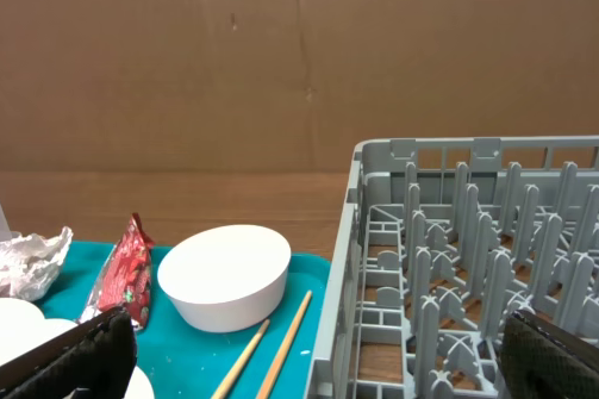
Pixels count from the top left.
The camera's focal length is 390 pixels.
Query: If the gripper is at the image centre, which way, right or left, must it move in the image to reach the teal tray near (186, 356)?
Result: left
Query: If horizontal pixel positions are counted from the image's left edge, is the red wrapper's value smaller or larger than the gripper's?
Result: smaller
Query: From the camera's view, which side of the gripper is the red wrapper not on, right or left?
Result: right
